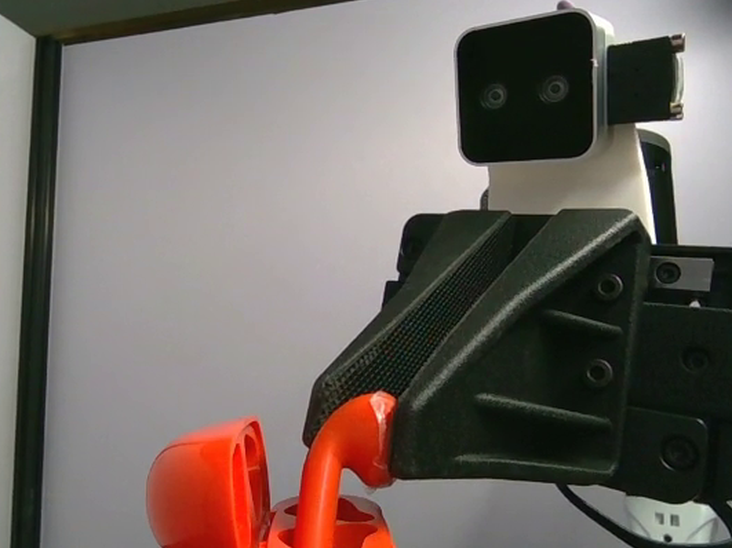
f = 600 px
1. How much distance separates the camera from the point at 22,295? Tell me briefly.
The point at 22,295 sits about 86.7 centimeters away.
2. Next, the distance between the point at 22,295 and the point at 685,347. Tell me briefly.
Somewhere around 92.8 centimeters.
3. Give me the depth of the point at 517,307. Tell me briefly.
It's about 12.9 centimeters away.
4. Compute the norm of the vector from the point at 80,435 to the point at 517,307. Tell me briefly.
About 89.4 centimeters, straight-line.
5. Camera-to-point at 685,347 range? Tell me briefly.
The point at 685,347 sits about 15.7 centimeters away.
